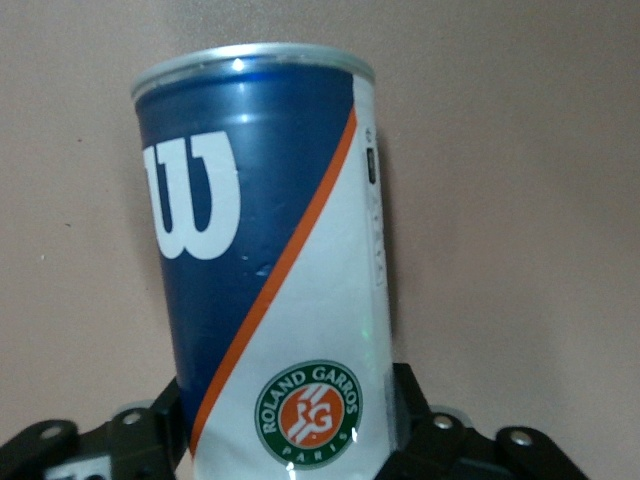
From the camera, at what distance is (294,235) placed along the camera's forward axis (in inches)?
3.91

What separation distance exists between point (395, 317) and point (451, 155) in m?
0.074

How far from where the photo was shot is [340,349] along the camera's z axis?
4.18 inches

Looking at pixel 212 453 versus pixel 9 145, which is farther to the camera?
pixel 9 145

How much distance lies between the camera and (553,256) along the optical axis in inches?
6.65

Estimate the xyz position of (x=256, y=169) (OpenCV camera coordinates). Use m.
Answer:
(-0.016, -0.018, 0.095)

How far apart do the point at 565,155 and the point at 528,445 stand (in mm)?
121

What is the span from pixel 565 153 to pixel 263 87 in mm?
136

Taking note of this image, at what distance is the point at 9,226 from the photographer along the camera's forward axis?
0.170 metres

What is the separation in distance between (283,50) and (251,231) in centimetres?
4.4

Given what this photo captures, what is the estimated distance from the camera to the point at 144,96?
101 mm

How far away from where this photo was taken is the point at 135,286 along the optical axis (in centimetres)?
17.4

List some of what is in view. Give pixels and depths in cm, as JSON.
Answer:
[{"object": "can", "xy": [265, 260], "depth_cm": 9.9}]

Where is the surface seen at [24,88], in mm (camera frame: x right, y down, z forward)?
(-126, -66, 162)

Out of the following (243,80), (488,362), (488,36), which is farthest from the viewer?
(488,362)

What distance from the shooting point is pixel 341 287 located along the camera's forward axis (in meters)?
0.105

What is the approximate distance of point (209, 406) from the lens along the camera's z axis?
107 mm

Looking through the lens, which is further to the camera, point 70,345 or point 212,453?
point 70,345
